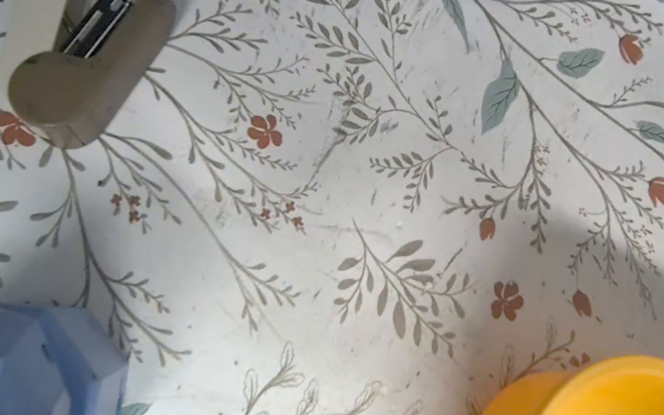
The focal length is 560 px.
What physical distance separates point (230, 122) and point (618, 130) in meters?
0.19

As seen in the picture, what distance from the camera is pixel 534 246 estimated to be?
250mm

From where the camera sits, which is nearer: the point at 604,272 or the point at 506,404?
the point at 506,404

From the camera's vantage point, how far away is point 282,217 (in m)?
0.23

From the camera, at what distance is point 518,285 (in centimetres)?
24.6

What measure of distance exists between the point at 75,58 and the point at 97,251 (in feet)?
0.21

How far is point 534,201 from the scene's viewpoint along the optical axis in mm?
254

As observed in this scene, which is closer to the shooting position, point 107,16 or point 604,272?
point 107,16

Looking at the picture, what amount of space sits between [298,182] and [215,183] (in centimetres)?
3.3

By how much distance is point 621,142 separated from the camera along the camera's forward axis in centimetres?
26.8

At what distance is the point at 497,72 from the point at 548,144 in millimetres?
41

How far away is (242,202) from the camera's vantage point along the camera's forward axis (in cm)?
22.9

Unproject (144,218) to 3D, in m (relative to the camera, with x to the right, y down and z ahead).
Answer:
(-0.069, 0.003, 0.223)

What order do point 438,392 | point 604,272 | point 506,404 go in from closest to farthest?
1. point 506,404
2. point 438,392
3. point 604,272

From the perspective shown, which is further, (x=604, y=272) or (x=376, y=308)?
(x=604, y=272)

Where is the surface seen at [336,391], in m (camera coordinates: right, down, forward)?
(0.003, 0.066, 0.225)

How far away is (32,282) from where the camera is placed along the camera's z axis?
213 millimetres

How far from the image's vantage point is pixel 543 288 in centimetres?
24.8

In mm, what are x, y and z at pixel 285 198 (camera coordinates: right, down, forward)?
(-18, -4, 232)

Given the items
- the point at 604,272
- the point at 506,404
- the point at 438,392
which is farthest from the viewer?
the point at 604,272

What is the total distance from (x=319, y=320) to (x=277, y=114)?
81 mm

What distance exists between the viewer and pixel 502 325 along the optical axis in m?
0.24

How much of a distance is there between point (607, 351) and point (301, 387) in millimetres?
139
